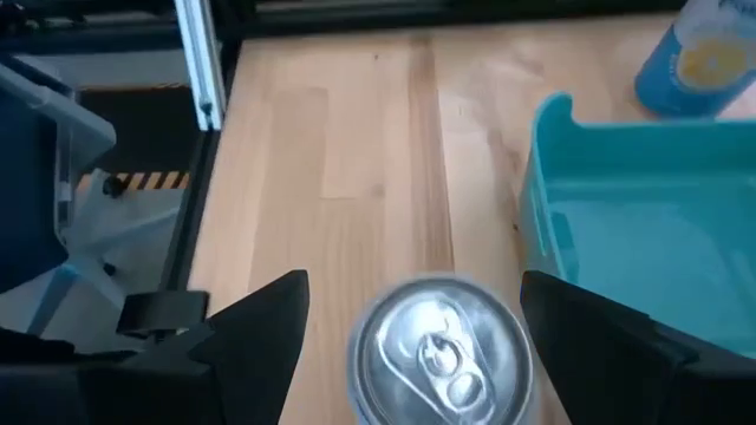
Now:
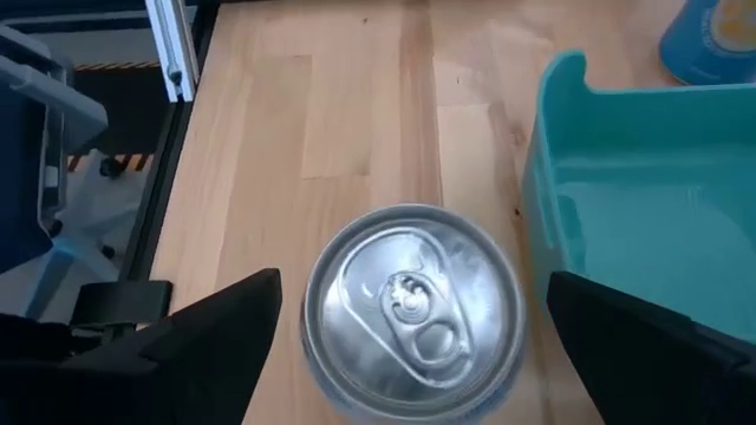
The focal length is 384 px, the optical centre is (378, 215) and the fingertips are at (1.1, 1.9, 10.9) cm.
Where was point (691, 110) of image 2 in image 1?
[663, 140]
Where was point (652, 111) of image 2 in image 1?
[630, 142]
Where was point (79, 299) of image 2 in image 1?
[125, 307]
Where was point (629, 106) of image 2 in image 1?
[610, 138]
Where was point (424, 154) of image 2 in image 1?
[432, 176]
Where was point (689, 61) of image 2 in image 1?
[660, 97]
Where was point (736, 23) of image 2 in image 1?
[697, 67]
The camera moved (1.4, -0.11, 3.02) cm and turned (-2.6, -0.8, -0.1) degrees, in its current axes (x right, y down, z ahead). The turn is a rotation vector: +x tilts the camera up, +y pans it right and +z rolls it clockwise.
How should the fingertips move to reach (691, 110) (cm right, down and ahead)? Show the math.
Match in image 1: (663, 140)
Lens distortion: small
Without the rotation = (663, 140) rotated by (2.6, 0.8, 0.1) degrees = (674, 121)
Shift in x = 674 - 691 = -17 px
Pixels from centre = 674 - 378 = 296 px
Depth = (focal length * move right - pixels from centre * move ahead) / shift = (384 * 1.4 - 296 * 3.02) / (-17) = (537.6 - 893.92) / (-17) = -356.32 / (-17) = 21.0 cm
Right of the camera ≈ 17.4 cm
Down from the camera ≈ -5.8 cm
From the fingertips = (right, down, depth) - fingertips = (17.4, -5.8, 21.0) - (1.1, 1.9, 10.9) = (16.3, -7.7, 10.1) cm
Between the fingers? no
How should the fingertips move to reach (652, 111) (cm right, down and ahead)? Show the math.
Match in image 1: (630, 142)
Lens distortion: small, but the parallax is too slight for a reliable depth
Depth by eye ≈ 21.1 cm
Right of the camera ≈ 15.2 cm
Down from the camera ≈ -5.8 cm
From the fingertips = (right, down, depth) - fingertips = (15.2, -5.8, 21.1) - (1.1, 1.9, 10.9) = (14.1, -7.7, 10.2) cm
Between the fingers? no
